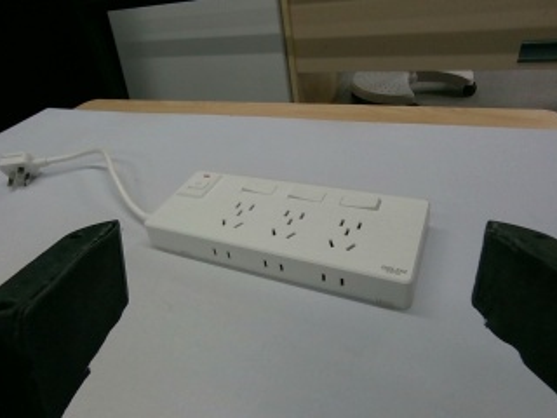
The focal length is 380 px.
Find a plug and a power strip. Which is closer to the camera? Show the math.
Plug: at (20, 166), depth ≈ 45.2 cm
Power strip: at (329, 239), depth ≈ 26.4 cm
Compare the depths: 26.4 < 45.2
Closer to the camera: power strip
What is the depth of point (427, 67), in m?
1.355
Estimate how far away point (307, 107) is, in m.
0.571
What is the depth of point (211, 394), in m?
0.212
